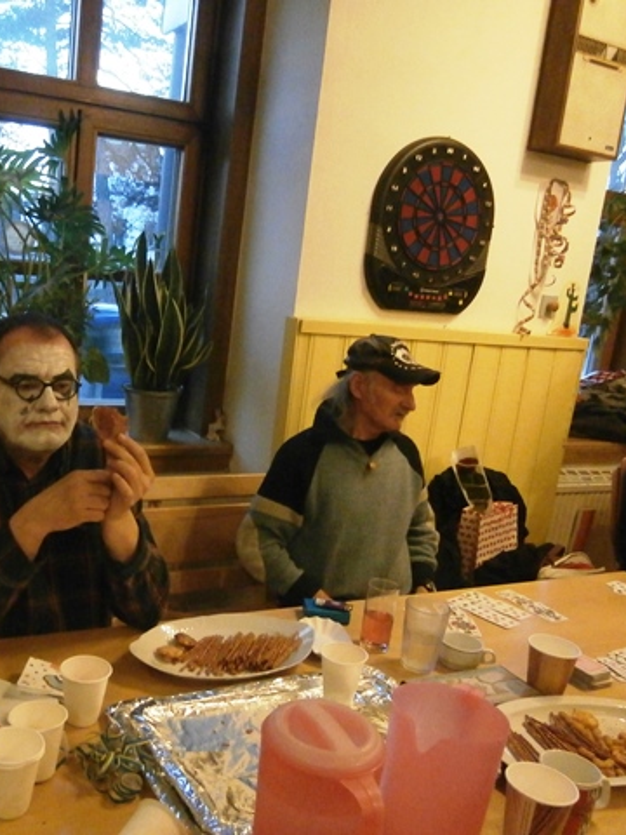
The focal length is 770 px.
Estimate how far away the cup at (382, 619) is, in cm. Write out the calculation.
Opposite edges: (385, 578), (372, 652)
Physical size: about 13.4 cm
Size in pixels = sqrt((385 - 372)^2 + (652 - 578)^2) = 75 px
Depth = focal length * physical size / size in pixels = 770 * 13.4 / 75 = 137.6 cm
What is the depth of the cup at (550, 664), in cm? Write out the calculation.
Opposite edges: (552, 634), (552, 695)
Physical size: about 10.3 cm
Size in pixels = 695 - 634 = 61 px
Depth = focal length * physical size / size in pixels = 770 * 10.3 / 61 = 130.0 cm
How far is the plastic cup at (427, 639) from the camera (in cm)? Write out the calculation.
Opposite edges: (431, 594), (422, 674)
Physical size: about 14.0 cm
Size in pixels = sqrt((431 - 422)^2 + (674 - 594)^2) = 81 px
Depth = focal length * physical size / size in pixels = 770 * 14.0 / 81 = 133.1 cm
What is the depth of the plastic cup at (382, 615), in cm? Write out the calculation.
Opposite edges: (385, 578), (372, 651)
Physical size: about 13.4 cm
Size in pixels = sqrt((385 - 372)^2 + (651 - 578)^2) = 74 px
Depth = focal length * physical size / size in pixels = 770 * 13.4 / 74 = 139.4 cm
